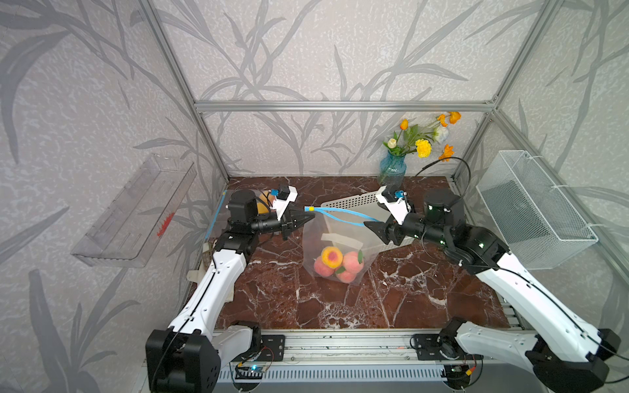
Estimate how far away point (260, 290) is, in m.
0.867
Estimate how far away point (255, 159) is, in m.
1.191
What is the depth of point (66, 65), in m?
0.520
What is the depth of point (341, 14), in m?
0.754
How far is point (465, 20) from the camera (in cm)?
76.7
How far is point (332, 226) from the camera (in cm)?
94.1
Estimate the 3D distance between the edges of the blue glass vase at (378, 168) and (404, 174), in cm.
12.0
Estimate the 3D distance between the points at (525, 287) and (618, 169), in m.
0.446
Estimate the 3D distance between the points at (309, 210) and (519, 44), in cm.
89.8
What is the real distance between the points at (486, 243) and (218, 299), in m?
0.520
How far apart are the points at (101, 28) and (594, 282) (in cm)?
140.7
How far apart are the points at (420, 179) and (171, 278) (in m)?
1.153
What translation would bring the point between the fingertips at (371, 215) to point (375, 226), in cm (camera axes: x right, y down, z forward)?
-0.1, 2.1, -7.0
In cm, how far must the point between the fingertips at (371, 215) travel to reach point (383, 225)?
9.0
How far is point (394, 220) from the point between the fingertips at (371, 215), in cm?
10.1
